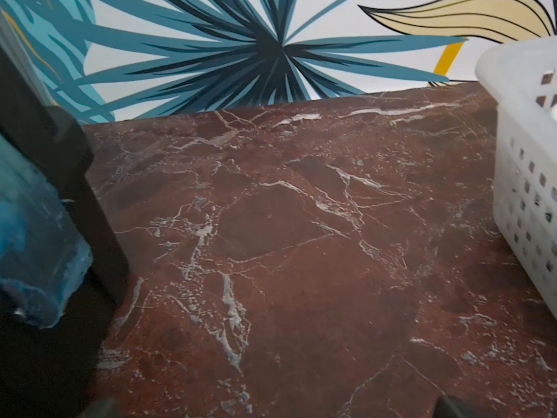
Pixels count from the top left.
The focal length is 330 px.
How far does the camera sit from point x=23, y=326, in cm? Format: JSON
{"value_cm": 13.4}
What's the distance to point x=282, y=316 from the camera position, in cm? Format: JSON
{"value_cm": 20.9}
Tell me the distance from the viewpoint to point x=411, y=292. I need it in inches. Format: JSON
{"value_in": 8.4}
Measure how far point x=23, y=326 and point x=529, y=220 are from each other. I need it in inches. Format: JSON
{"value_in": 10.2}
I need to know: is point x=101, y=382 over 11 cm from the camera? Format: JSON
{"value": true}
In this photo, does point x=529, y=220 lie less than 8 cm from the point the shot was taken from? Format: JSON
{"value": false}
